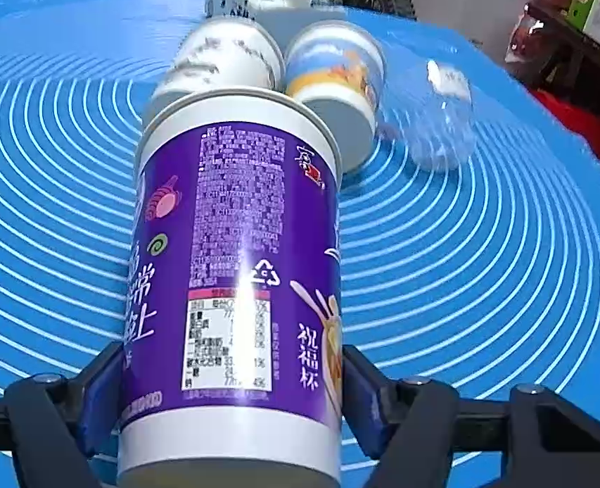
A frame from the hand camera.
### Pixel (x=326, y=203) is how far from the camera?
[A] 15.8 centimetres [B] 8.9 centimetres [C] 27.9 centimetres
[A] 15.8 centimetres

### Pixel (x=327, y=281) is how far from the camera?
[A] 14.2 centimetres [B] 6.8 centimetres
[A] 14.2 centimetres

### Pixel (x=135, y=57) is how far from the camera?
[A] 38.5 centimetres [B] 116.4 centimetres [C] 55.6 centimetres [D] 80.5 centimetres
[A] 38.5 centimetres

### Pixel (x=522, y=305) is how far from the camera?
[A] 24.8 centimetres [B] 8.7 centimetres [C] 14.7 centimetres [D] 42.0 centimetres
[A] 24.8 centimetres

